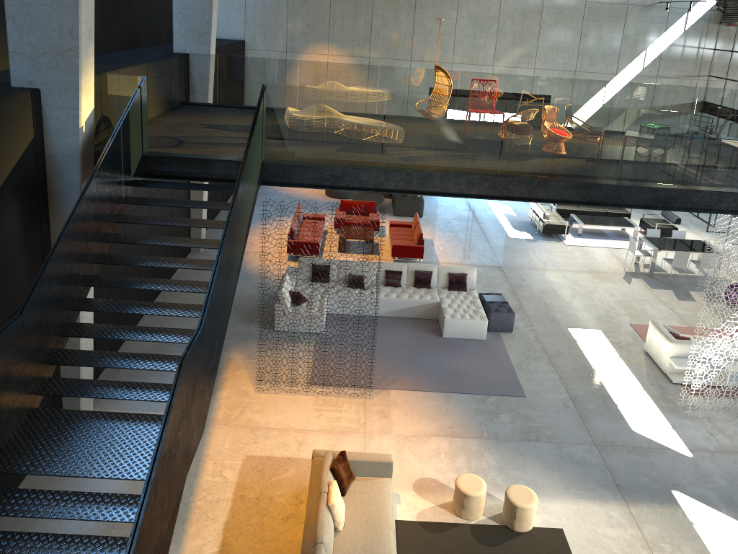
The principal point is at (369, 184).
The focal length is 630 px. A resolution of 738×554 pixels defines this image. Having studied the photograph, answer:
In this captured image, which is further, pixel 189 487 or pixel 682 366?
pixel 682 366

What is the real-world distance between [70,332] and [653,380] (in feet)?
31.8

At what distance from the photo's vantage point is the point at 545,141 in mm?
13213

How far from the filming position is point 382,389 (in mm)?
10562

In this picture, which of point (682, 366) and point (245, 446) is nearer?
point (245, 446)

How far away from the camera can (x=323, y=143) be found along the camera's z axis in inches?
659

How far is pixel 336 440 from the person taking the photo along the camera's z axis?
922cm

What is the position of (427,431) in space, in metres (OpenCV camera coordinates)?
(0.89, 3.73, 9.57)

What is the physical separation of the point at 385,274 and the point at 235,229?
21.5 feet

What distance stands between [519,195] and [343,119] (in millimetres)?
8087

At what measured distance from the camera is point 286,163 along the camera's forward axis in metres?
9.22

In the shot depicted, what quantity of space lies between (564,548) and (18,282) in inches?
288

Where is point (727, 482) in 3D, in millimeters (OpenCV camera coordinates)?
(5057, 4195, 8919)

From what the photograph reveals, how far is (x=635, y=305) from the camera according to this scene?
568 inches

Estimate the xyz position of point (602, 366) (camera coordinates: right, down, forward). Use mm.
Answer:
(4346, 3371, 11754)

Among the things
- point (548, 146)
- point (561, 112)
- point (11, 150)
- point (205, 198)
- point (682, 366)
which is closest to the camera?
point (11, 150)

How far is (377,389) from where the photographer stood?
10.5 m

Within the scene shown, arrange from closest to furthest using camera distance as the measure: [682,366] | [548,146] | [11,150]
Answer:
[11,150]
[682,366]
[548,146]

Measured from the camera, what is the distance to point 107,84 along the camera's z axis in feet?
67.3

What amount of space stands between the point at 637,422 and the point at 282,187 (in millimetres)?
14280

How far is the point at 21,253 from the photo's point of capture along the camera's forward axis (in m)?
7.67

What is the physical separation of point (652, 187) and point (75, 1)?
8.22 meters

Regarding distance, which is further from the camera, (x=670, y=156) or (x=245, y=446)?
(x=670, y=156)
